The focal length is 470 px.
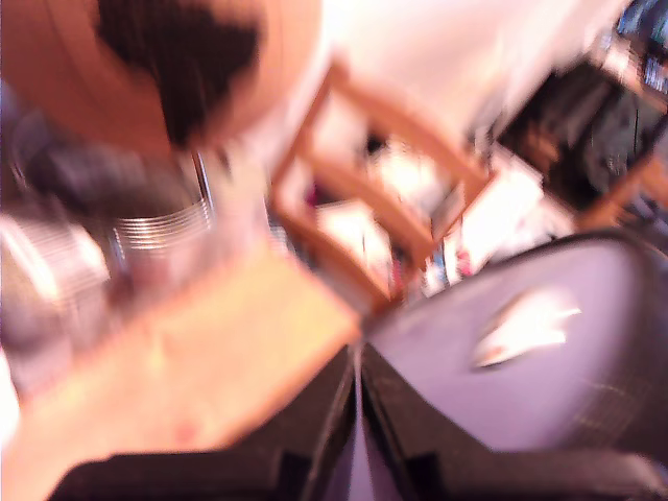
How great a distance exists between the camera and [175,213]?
47.6 centimetres

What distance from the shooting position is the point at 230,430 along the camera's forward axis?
18.29 inches

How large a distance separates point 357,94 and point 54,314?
22.98 inches

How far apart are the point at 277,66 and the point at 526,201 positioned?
211.3cm

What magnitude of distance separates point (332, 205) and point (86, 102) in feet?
3.484

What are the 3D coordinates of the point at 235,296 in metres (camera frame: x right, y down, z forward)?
(-0.125, 0.059, 0.578)

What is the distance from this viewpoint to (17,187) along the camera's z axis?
0.425 metres

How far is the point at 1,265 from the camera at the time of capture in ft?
1.205

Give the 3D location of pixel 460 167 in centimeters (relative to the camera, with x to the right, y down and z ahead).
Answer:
(19.8, -13.1, 76.1)

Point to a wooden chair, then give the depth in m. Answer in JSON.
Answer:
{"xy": [365, 199], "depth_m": 0.866}

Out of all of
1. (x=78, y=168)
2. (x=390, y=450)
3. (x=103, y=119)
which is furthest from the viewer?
(x=78, y=168)

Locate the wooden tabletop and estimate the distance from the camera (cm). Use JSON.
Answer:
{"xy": [189, 356], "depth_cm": 50.0}

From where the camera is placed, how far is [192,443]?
1.453 ft

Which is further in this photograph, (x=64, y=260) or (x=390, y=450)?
(x=64, y=260)

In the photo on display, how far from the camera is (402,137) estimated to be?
79.4 centimetres

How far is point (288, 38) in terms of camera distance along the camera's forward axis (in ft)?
1.130

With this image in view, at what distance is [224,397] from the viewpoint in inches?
19.12

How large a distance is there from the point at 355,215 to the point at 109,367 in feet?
3.390

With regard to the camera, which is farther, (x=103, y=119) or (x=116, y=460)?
(x=103, y=119)

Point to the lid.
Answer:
(543, 356)
